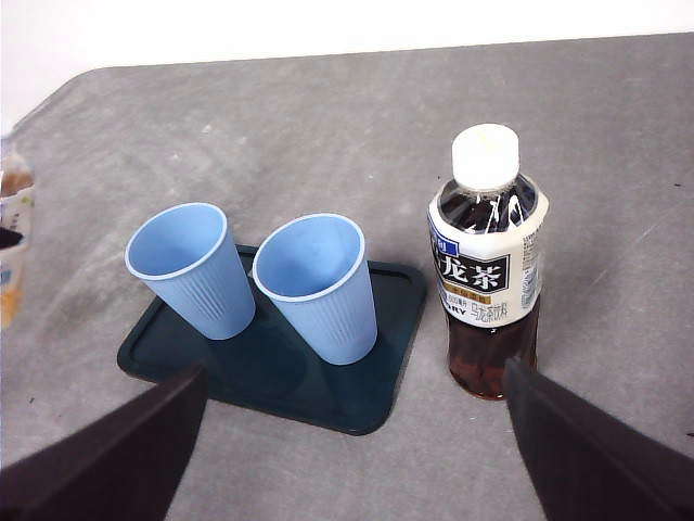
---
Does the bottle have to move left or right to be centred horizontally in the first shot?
left
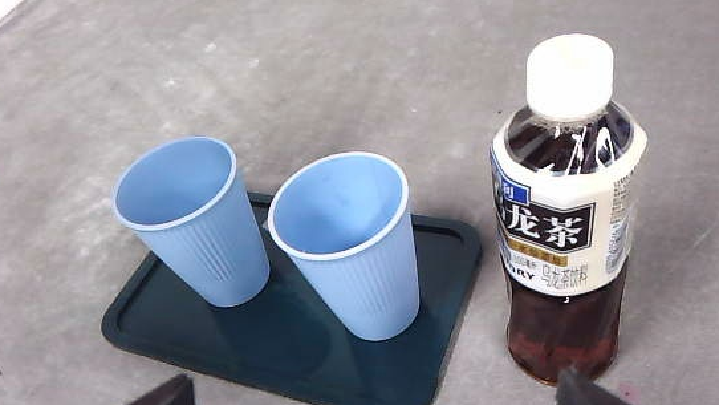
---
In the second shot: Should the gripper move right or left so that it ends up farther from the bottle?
left
